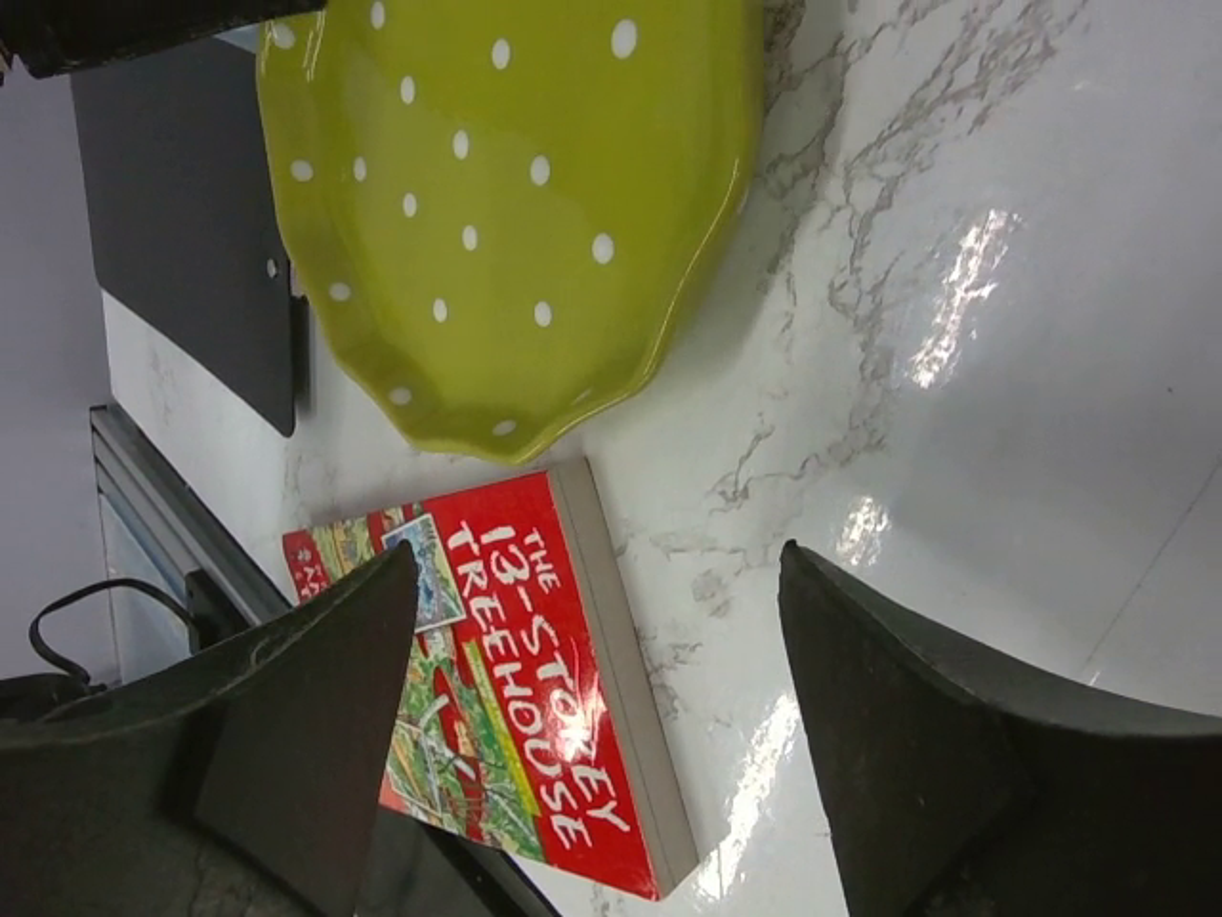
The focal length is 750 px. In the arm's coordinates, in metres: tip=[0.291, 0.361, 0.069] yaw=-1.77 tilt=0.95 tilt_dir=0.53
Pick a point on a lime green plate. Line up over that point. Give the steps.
Lime green plate: pixel (510, 180)
Spot straight below the gripper: (743, 508)
Offset right in the image ≈ -0.070 m
Offset up in the image ≈ 0.084 m
Image right, in the arm's axes = (cos(yaw), sin(yaw)) = (cos(-1.77), sin(-1.77)) = (-0.198, -0.980)
Image up, in the arm's axes = (-sin(yaw), cos(yaw)) = (0.980, -0.198)
Move = offset right × image right + offset up × image up = -0.070 × (-0.198, -0.980) + 0.084 × (0.980, -0.198) = (0.096, 0.052) m
Goal = tip + move = (0.291, 0.361) + (0.096, 0.052) = (0.387, 0.413) m
Length of the move = √(0.096² + 0.052²) = 0.109 m
Already lined up (within 0.02 m)? 0.109 ≥ 0.02, so no
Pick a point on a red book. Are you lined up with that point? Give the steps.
Red book: pixel (527, 746)
Spot straight below the gripper: (743, 508)
Offset right in the image ≈ -0.069 m
Offset up in the image ≈ -0.091 m
Image right, in the arm's axes = (cos(yaw), sin(yaw)) = (cos(-1.77), sin(-1.77)) = (-0.198, -0.980)
Image up, in the arm's axes = (-sin(yaw), cos(yaw)) = (0.980, -0.198)
Move = offset right × image right + offset up × image up = -0.069 × (-0.198, -0.980) + (-0.091) × (0.980, -0.198) = (-0.076, 0.086) m
Goal = tip + move = (0.291, 0.361) + (-0.076, 0.086) = (0.215, 0.447) m
Length of the move = √((-0.076)² + 0.086²) = 0.115 m
Lined up (within 0.02 m)? 0.115 ≥ 0.02, so no
